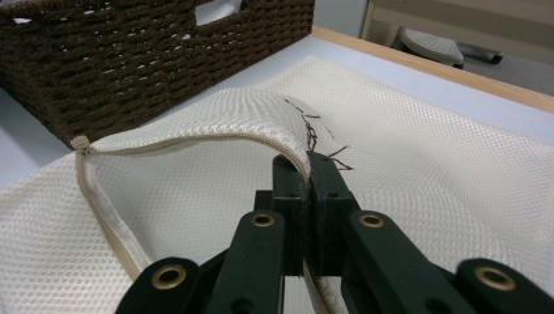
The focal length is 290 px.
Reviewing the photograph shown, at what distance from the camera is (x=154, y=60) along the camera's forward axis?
0.867 ft

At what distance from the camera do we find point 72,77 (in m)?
0.217

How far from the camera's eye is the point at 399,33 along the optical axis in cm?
170.5

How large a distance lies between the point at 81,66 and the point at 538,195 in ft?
1.222

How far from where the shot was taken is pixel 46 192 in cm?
16.6

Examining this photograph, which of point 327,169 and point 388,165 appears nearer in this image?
point 327,169

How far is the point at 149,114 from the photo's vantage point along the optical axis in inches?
11.08

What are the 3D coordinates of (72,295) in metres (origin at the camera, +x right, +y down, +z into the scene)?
(-0.106, 0.072, 0.146)

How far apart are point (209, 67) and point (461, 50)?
1.915 m

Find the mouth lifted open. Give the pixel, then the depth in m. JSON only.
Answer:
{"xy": [307, 162], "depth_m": 0.096}

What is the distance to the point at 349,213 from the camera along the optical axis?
0.251 ft

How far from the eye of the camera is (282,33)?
1.291 feet

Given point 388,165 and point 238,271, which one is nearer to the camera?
point 238,271

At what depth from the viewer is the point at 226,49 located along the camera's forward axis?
1.066 feet

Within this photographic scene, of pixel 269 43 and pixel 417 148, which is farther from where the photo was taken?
pixel 269 43

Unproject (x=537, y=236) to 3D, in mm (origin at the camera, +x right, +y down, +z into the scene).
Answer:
(183, 56, 197)

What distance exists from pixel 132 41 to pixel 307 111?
0.172 m
